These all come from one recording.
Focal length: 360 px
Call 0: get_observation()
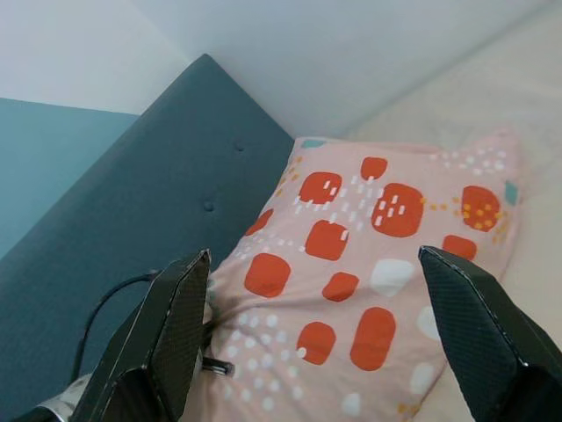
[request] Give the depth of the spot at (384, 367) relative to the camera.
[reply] approx. 0.390 m
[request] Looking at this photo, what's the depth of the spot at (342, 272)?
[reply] approx. 0.451 m
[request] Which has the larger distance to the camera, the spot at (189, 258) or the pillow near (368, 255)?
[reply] the pillow near (368, 255)
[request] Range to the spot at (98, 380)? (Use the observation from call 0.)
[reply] approx. 0.066 m
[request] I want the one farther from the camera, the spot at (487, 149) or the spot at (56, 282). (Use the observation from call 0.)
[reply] the spot at (487, 149)
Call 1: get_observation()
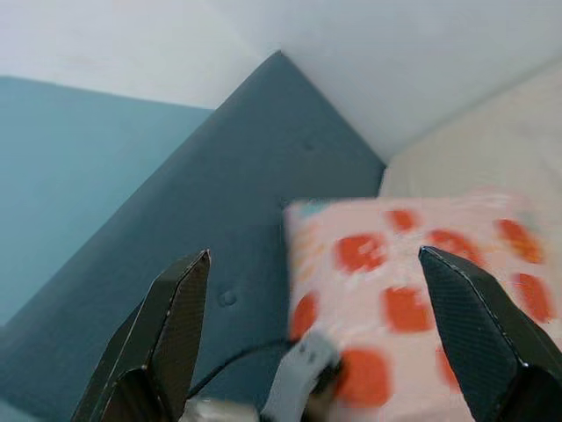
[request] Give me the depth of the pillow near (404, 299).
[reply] approx. 0.434 m
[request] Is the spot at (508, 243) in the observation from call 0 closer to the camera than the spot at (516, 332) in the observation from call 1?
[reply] no
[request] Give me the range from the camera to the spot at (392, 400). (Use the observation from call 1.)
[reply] approx. 0.350 m
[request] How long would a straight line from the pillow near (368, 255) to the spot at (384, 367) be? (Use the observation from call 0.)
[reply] approx. 0.131 m
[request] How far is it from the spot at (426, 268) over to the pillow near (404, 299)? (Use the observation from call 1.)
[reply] approx. 0.351 m
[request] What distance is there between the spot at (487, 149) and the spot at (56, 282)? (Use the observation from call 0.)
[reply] approx. 0.639 m
